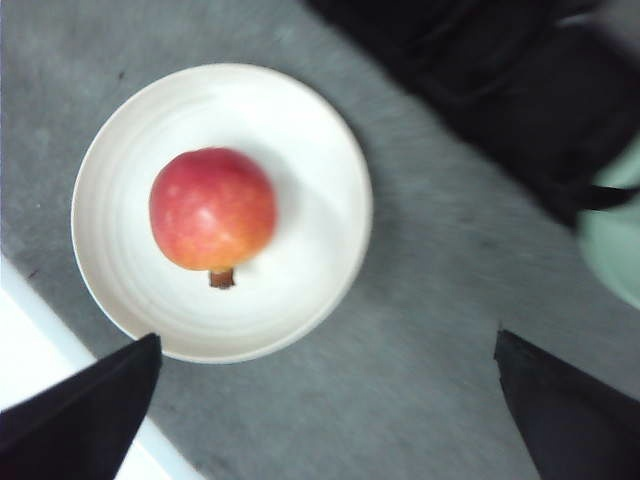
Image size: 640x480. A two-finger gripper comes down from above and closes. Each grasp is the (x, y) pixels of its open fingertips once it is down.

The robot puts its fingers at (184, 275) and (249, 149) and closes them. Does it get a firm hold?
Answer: Yes

